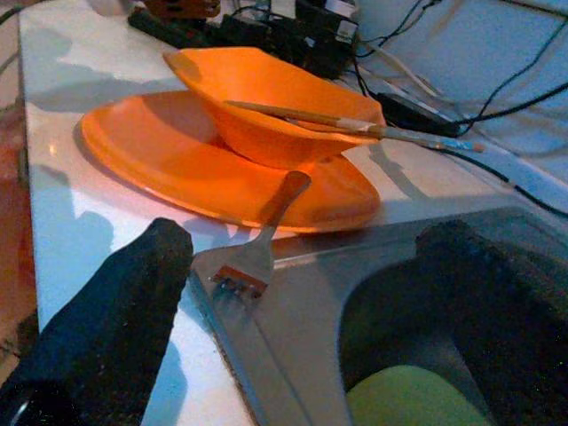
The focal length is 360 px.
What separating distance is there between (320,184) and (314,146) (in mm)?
54

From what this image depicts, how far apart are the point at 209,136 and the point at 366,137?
14.3 cm

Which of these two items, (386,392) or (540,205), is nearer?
(386,392)

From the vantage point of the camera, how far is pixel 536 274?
7.0 centimetres

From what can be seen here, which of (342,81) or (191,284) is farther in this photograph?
(342,81)

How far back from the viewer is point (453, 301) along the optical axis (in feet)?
0.279

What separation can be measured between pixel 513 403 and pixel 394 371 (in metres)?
0.336

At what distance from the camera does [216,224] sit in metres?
0.235

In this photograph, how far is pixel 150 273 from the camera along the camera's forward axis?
3.00 inches

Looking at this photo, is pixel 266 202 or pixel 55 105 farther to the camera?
pixel 55 105

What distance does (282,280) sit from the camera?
0.213m

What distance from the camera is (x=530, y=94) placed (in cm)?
45.6

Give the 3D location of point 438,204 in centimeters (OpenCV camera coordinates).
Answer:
(16.5, -0.4, 38.0)

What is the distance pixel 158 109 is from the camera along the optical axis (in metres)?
0.328

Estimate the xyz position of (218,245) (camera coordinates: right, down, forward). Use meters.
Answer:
(-0.041, 0.023, 0.221)

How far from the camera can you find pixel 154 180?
24.1 centimetres

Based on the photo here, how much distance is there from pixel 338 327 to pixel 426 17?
56.8 centimetres
